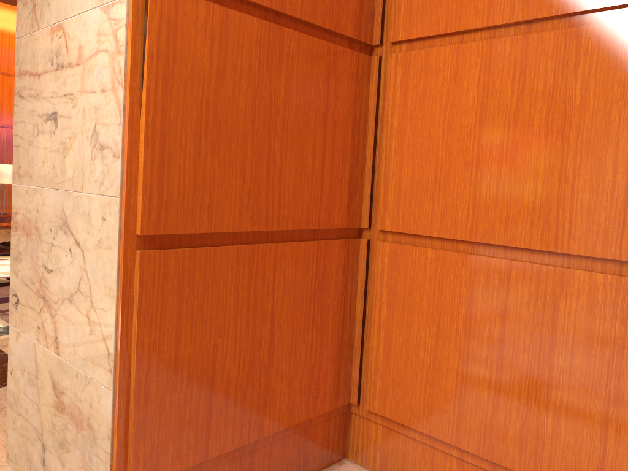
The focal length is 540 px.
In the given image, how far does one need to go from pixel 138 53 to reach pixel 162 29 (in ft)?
0.34

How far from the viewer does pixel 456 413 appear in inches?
82.8

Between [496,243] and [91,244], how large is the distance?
55.4 inches

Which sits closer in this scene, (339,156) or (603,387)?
(603,387)

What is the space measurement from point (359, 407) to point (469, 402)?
58cm

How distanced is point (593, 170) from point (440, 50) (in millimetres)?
753

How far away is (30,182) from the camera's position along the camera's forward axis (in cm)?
214

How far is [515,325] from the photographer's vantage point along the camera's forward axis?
194 cm

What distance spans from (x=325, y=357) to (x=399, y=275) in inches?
18.6

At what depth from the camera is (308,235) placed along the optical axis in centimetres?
222

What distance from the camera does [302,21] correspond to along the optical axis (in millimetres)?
2086

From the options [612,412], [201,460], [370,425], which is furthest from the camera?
[370,425]

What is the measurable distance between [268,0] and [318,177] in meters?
0.69

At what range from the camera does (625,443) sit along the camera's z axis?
170cm

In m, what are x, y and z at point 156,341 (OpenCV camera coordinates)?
(-0.50, 0.40, 1.71)

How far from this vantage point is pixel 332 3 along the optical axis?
217cm

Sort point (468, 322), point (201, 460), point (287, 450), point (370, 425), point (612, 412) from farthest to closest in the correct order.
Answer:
1. point (370, 425)
2. point (287, 450)
3. point (468, 322)
4. point (201, 460)
5. point (612, 412)

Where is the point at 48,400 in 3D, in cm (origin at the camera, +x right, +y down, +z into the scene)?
(-99, 69, 202)

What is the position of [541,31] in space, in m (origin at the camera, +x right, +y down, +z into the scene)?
(0.79, -0.64, 1.90)

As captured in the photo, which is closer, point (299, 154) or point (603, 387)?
point (603, 387)

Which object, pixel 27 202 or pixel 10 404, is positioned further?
pixel 10 404

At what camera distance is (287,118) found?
204cm

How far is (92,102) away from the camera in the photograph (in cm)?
176
